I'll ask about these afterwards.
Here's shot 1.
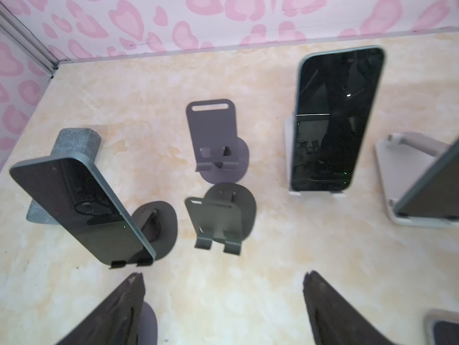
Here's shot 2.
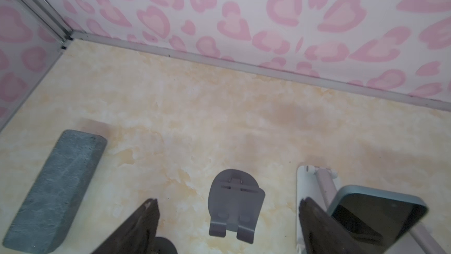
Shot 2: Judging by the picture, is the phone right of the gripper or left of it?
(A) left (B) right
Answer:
(B) right
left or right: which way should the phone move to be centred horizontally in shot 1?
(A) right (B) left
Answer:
(B) left
